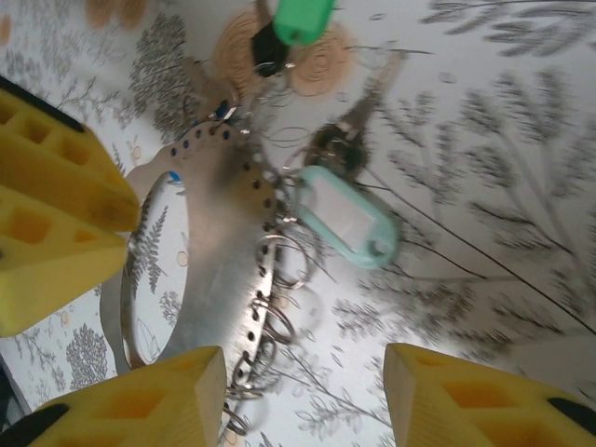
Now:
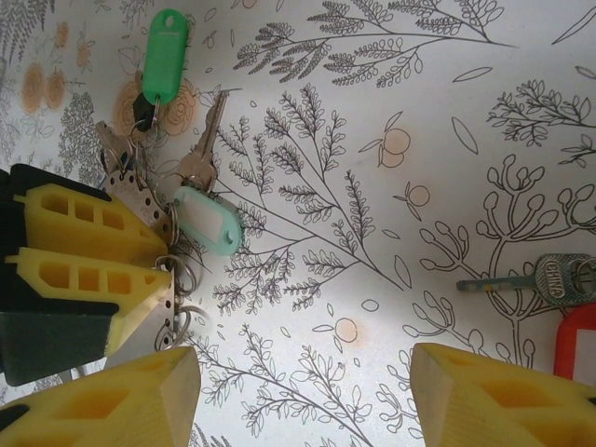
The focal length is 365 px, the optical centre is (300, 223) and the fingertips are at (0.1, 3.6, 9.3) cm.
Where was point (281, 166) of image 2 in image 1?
[479, 173]
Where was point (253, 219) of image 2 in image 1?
[417, 232]
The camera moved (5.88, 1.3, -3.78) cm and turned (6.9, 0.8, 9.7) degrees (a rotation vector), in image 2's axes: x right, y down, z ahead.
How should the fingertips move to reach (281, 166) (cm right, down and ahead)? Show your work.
Same point in image 1: (479, 173)
Lens distortion: small
Corrected for the turn = (479, 173) rotated by (-6.9, -0.8, -9.7) degrees = (463, 189)
Disparity in x = 463 − 281 = 182 px
Pixels from centre = 463 − 300 = 163 px
Depth = (focal length × move right − pixels from centre × move ahead) / disparity = (365 × 5.88 − 163 × (-3.78)) / 182 = (2146.2 − (-616.14)) / 182 = 2762.34 / 182 = 15.2 cm
Right of the camera = (x − centre x) × depth / focal length = (281 − 300) × 15.2 / 365 = -0.8 cm
Down from the camera = (y − centre y) × depth / focal length = (166 − 223) × 15.2 / 365 = -2.4 cm
Offset = (right, down, depth) − fingertips = (-0.8, -2.4, 15.2) − (0.1, 3.6, 9.3) = (-0.9, -6.0, 5.9) cm
Would the fingertips close on that exact spot? no
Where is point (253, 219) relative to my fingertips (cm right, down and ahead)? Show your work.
Same point in image 1: (417, 232)
Lens distortion: small
Corrected for the turn = (417, 232) rotated by (-6.9, -0.8, -9.7) degrees = (416, 256)
Disparity in x = 416 − 253 = 163 px
Pixels from centre = 416 − 300 = 116 px
Depth = (focal length × move right − pixels from centre × move ahead) / disparity = (365 × 5.88 − 116 × (-3.78)) / 163 = (2146.2 − (-438.48)) / 163 = 2584.68 / 163 = 15.9 cm
Right of the camera = (x − centre x) × depth / focal length = (253 − 300) × 15.9 / 365 = -2.0 cm
Down from the camera = (y − centre y) × depth / focal length = (219 − 223) × 15.9 / 365 = -0.2 cm
Offset = (right, down, depth) − fingertips = (-2.0, -0.2, 15.9) − (0.1, 3.6, 9.3) = (-2.1, -3.8, 6.6) cm
Would the fingertips close on that exact spot? no
